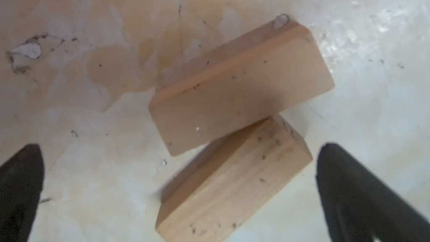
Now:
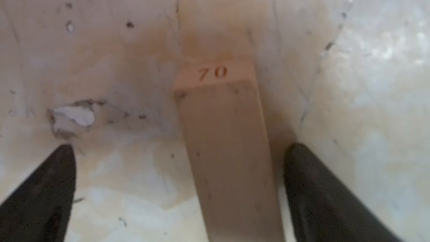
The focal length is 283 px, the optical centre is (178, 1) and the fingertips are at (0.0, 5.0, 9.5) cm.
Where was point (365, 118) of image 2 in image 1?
out of view
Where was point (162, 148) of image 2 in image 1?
[92, 61]
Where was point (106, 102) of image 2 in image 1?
[47, 34]
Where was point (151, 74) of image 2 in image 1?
[74, 4]
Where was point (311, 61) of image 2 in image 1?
out of view
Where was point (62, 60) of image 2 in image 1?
[12, 9]
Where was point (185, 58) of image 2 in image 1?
out of view
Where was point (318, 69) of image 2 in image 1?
out of view
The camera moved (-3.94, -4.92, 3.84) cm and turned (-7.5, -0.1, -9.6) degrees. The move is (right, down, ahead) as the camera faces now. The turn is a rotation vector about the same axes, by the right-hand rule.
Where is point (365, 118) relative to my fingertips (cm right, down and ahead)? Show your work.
Match in image 1: out of view, so can't triangulate
Depth by eye ≈ 9.0 cm
Right of the camera ≈ 5.9 cm
Down from the camera ≈ 3.5 cm
Offset = (right, down, depth) − fingertips = (5.9, 3.5, 9.0) − (0.0, 5.0, 9.5) = (5.9, -1.5, -0.5) cm
Would the fingertips close on that exact spot? no
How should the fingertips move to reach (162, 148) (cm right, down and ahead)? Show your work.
Match in image 1: (92, 61)
Lens distortion: small
Without the rotation = (92, 61) rotated by (7.5, 0.1, 9.6) degrees = (88, 8)
Parallax in y = 8 − 148 = -140 px
Pixels from centre = 8 − 1 = 7 px
Depth = (focal length × move down − pixels from centre × move ahead) ÷ parallax = (283 × (-4.92) − 7 × 3.84) ÷ (-140) = (-1392.36 − 26.88) ÷ (-140) = -1419.24 ÷ (-140) = 10.1 cm
Right of the camera ≈ -0.6 cm
Down from the camera ≈ 4.9 cm
Offset = (right, down, depth) − fingertips = (-0.6, 4.9, 10.1) − (0.0, 5.0, 9.5) = (-0.6, -0.1, 0.6) cm
Would the fingertips close on that exact spot? maybe
